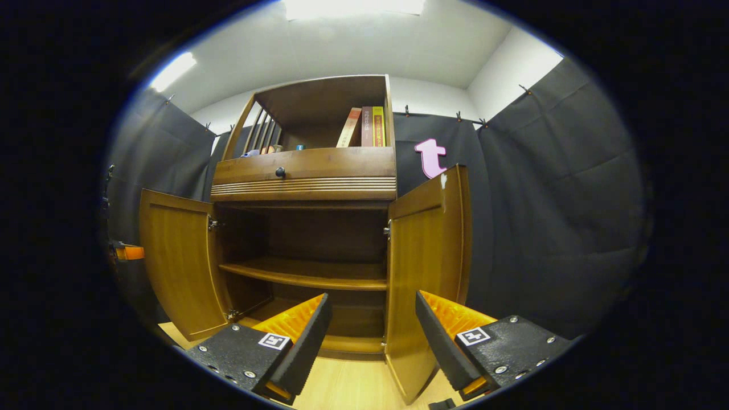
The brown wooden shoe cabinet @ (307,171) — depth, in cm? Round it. about 42 cm
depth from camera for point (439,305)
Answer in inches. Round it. about 4 in
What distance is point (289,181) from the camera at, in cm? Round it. about 41 cm
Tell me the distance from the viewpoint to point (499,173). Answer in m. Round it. about 0.85 m
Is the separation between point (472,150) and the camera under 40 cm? no
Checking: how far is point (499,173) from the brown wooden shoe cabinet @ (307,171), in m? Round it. about 1.03 m
